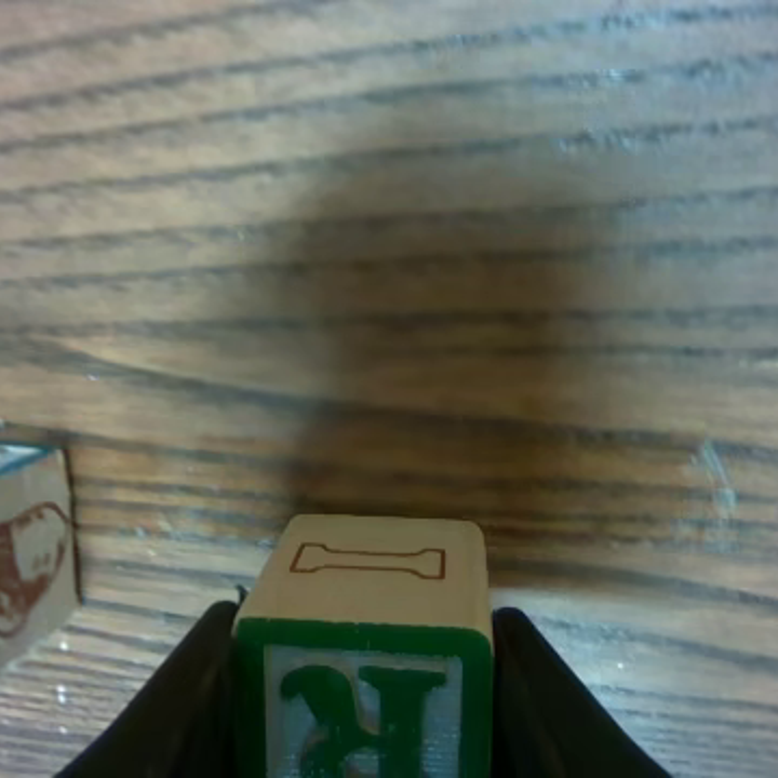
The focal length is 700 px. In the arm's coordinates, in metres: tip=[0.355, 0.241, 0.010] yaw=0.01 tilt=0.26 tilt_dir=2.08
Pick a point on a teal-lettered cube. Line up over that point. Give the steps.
Teal-lettered cube: pixel (361, 625)
Spot straight below the gripper: (385, 643)
Error right in the image ≈ 0.000 m
Error up in the image ≈ 0.012 m
Image right, in the arm's axes = (cos(yaw), sin(yaw)) = (cos(0.01), sin(0.01)) = (1.000, 0.010)
Image up, in the arm's axes = (-sin(yaw), cos(yaw)) = (-0.010, 1.000)
Move = error right × image right + error up × image up = 0.000 × (1.000, 0.010) + 0.012 × (-0.010, 1.000) = (0.000, 0.012) m
New position = tip + move = (0.355, 0.241) + (0.000, 0.012) = (0.355, 0.253) m
Distance to move = √(0.000² + 0.012²) = 0.012 m
Lined up to begin with (within 0.02 m)? 0.012 < 0.02, so yes
